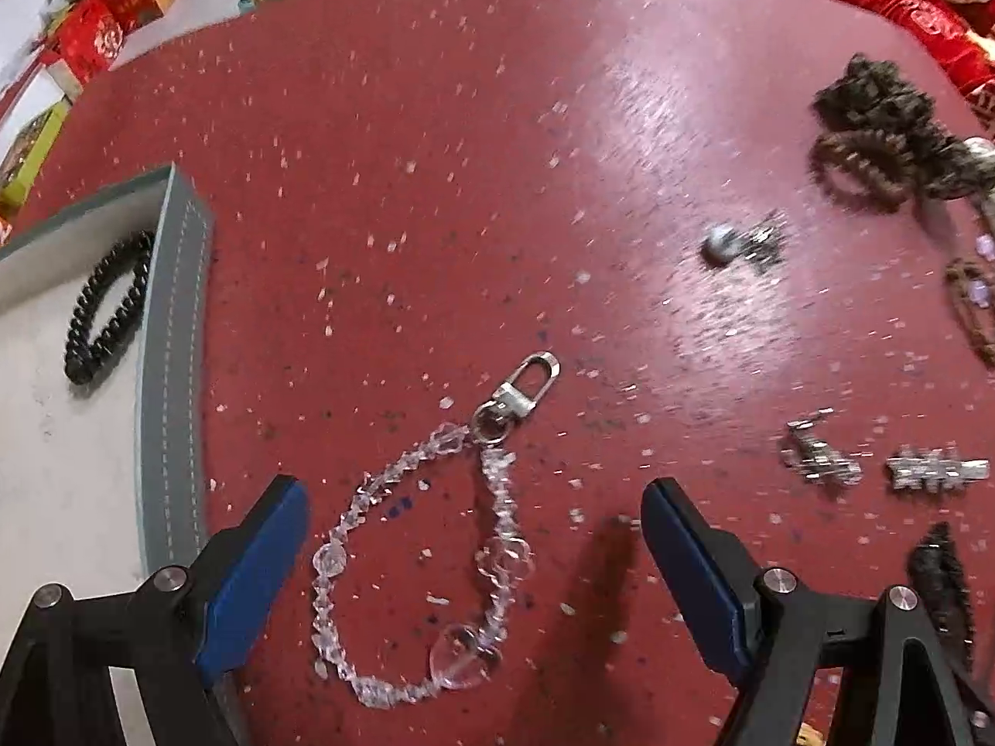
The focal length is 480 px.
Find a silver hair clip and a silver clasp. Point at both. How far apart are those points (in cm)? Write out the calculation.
Silver hair clip: pixel (806, 453), depth ≈ 12.4 cm
Silver clasp: pixel (492, 422), depth ≈ 13.6 cm
Gap across the image ≈ 10.2 cm
Depth gap = 13.6 − 12.4 = 1.2 cm
Straight-line distance = √(gap across the image² + depth gap²) = √(10.2² + 1.2²) = 10.3 cm
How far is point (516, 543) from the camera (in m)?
0.123
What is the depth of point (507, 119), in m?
0.180
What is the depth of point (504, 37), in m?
0.204
